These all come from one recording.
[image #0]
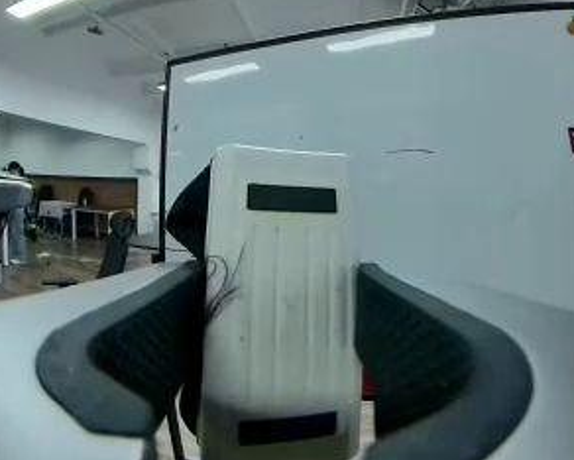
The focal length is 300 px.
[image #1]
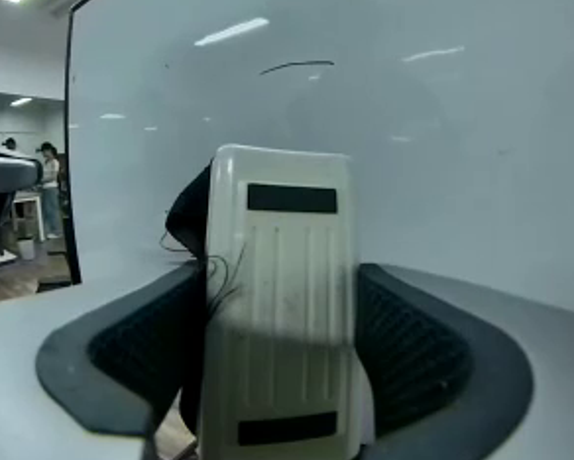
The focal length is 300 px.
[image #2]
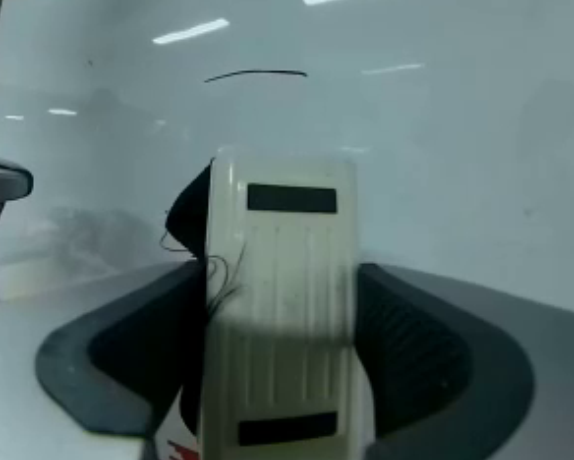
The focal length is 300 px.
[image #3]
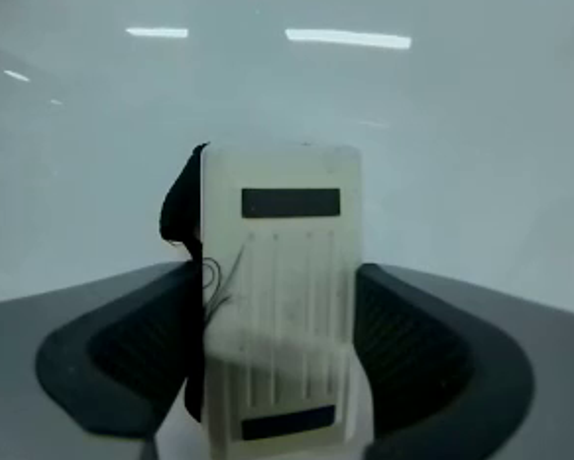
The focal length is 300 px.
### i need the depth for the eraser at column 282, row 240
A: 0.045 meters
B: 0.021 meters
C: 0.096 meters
C

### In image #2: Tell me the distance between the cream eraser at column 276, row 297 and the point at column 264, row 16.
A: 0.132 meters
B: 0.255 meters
B

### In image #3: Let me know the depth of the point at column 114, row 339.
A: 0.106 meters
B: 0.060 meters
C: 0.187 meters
B

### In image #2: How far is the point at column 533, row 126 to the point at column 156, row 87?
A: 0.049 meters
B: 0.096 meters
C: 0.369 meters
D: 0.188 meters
C

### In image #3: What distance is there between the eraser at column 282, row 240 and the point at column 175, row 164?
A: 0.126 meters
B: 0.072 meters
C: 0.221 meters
B

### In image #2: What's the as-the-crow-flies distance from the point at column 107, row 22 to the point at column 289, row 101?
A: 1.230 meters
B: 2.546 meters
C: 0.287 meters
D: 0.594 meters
C

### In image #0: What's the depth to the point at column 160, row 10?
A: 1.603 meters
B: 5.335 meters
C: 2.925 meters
C

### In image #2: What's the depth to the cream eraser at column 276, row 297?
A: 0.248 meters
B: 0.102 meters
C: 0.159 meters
B

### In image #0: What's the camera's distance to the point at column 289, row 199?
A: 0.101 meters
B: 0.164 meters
A

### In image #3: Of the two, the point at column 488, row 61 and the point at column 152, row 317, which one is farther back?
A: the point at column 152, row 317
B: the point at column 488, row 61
B

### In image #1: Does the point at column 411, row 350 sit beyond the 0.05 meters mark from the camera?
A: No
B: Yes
B

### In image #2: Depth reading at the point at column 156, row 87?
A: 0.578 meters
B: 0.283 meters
B

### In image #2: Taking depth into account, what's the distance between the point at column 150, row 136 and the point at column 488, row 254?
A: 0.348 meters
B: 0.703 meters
A

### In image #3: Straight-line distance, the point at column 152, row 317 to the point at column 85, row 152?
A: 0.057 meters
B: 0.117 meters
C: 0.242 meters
B

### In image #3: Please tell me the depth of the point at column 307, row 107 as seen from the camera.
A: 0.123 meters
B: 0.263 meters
A

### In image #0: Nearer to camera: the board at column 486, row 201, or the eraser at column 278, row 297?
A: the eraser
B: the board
A

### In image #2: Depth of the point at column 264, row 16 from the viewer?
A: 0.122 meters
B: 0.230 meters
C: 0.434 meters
B

